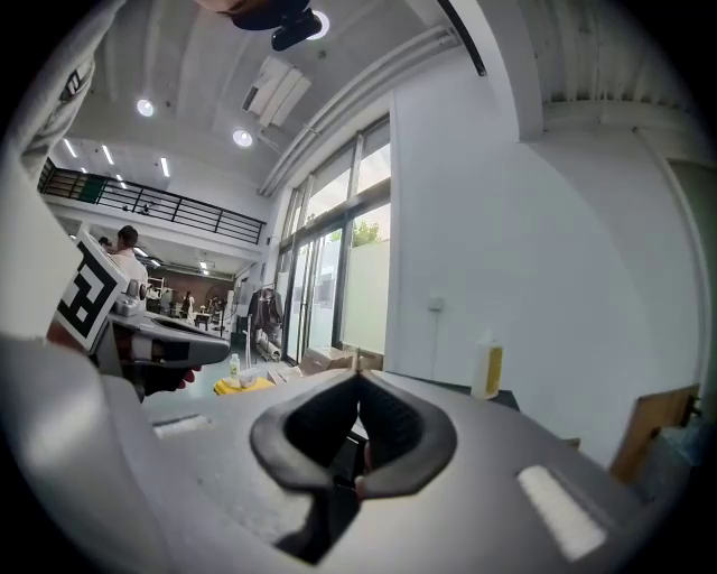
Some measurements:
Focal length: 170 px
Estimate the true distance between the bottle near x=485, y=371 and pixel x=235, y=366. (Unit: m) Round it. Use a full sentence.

The bottle near x=485, y=371 and pixel x=235, y=366 are 1.40 m apart.

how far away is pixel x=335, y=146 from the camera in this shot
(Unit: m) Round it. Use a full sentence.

In camera coordinates, pixel x=335, y=146 has a depth of 2.99 m.

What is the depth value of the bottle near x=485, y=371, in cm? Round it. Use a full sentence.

From the lens, the bottle near x=485, y=371 is about 47 cm away.

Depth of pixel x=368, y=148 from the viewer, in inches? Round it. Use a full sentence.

The distance from the camera to pixel x=368, y=148 is 97 in.

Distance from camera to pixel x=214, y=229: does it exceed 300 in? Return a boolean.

False

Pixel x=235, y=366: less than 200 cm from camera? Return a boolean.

True

